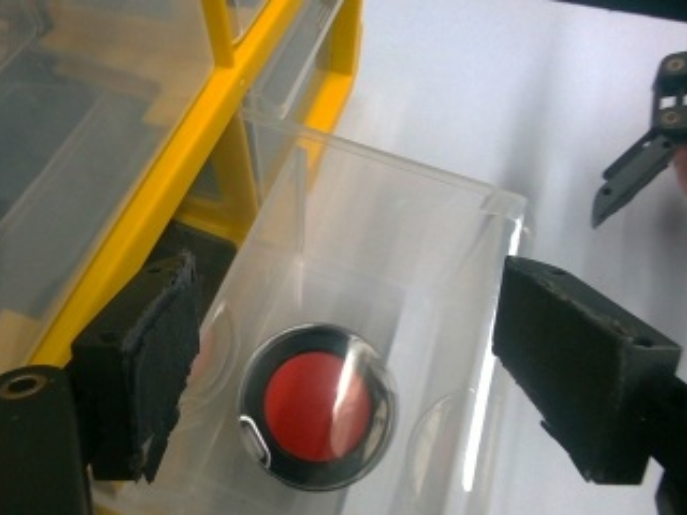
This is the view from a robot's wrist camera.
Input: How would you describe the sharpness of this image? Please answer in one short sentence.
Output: The image is somewhat soft and lacks fine detail.
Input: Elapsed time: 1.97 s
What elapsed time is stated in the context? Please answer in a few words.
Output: 1.97 seconds
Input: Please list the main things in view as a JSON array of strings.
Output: ["clear plastic drawer", "yellow-framed storage unit", "round red-and-black object", "black gripper fingers", "dark mechanical part at the right edge"]
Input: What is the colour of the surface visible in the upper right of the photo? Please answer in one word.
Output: White
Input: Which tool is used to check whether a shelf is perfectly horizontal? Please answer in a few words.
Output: A spirit level
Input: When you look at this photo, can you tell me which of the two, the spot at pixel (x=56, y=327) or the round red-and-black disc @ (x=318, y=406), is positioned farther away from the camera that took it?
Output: the round red-and-black disc @ (x=318, y=406)
